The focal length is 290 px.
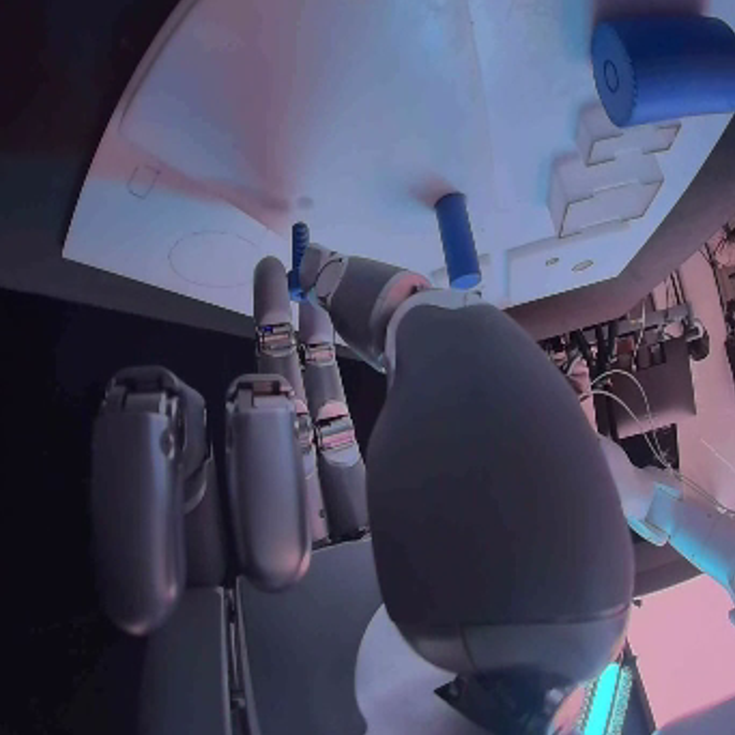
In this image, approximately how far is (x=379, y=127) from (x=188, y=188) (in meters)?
0.090

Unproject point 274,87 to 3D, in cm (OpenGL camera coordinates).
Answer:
(-3.2, 7.5, -7.7)

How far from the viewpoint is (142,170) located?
9.4 cm

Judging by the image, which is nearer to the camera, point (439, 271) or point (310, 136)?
point (310, 136)

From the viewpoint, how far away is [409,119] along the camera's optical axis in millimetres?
102

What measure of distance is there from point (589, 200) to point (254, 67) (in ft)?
0.555

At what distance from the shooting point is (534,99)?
0.295 feet

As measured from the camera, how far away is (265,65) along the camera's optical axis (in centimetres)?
7.0

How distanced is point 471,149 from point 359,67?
65mm

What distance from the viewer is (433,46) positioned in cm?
7.3

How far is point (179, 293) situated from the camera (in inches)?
7.40

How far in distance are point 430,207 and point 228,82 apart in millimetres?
119

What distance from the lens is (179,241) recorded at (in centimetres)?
14.2

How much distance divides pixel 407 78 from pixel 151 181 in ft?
0.377

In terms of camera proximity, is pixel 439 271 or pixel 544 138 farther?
pixel 439 271

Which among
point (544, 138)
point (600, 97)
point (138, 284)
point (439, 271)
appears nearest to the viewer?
point (600, 97)

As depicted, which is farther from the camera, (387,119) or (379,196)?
(379,196)

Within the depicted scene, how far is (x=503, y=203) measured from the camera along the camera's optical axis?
0.157 metres

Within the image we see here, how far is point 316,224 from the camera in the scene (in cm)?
15.7

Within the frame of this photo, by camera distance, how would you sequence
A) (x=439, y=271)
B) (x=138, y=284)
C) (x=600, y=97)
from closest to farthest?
(x=600, y=97)
(x=138, y=284)
(x=439, y=271)

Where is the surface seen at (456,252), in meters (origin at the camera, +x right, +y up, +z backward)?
(0.041, 0.043, -0.127)

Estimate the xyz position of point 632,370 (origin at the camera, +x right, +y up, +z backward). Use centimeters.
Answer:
(137.1, -1.2, -110.8)

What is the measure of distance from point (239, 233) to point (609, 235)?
0.276 meters
